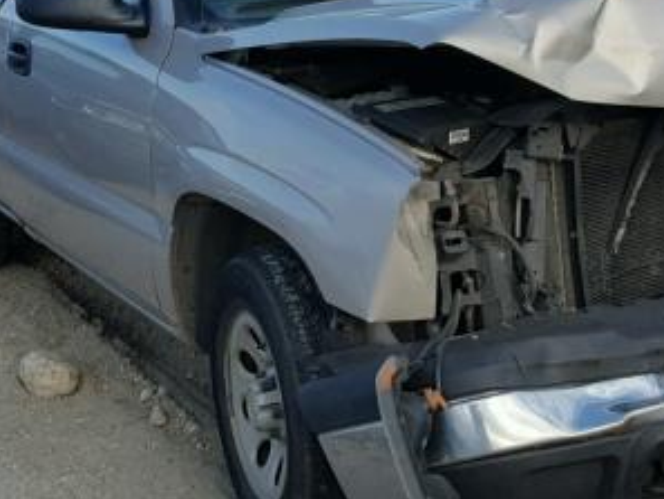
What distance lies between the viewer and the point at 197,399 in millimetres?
5373

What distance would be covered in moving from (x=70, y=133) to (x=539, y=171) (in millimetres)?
2010

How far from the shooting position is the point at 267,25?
4.09 meters

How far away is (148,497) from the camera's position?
4.62m

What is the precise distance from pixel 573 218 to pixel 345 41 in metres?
0.68

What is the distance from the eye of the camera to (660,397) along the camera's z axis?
3.28 metres

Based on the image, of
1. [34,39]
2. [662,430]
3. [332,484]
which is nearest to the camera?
[662,430]

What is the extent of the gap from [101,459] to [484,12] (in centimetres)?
219

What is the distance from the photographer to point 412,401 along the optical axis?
10.6ft

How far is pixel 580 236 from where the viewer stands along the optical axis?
11.9 feet

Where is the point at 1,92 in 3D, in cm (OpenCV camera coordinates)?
(-121, -58, 579)

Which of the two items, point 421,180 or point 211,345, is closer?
point 421,180

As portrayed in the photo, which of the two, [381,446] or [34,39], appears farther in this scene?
[34,39]

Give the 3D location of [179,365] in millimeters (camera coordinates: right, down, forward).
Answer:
(-550, 420, 5771)

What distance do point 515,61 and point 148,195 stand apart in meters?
1.55

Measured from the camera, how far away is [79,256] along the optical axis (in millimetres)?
5342

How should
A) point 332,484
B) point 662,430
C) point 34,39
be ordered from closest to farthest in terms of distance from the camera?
1. point 662,430
2. point 332,484
3. point 34,39

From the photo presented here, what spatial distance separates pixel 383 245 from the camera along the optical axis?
337 cm

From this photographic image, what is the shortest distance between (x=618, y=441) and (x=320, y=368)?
2.30ft

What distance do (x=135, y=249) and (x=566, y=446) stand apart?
188 centimetres

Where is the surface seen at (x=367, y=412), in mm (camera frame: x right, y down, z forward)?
(77, 345, 3338)

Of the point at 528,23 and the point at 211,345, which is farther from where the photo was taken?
the point at 211,345

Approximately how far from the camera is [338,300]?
3523 millimetres
